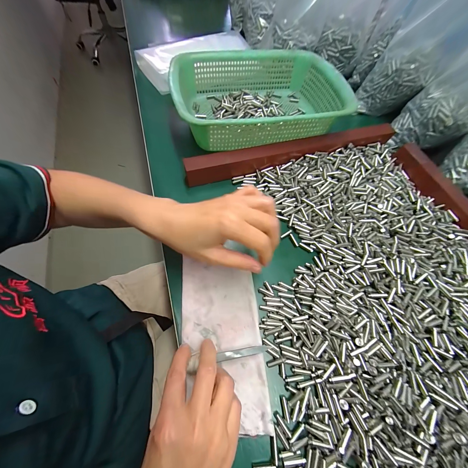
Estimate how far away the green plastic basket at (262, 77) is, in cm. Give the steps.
Edges: (174, 103), (354, 95)
True span ≈ 33.3 cm
Apparent span = √((354 - 174)² + (103 - 95)²) = 180 px
Focal length ≈ 200 px
Distance from the camera = focal length × true span / apparent span = 200 × 33.3 / 180 = 37.0 cm
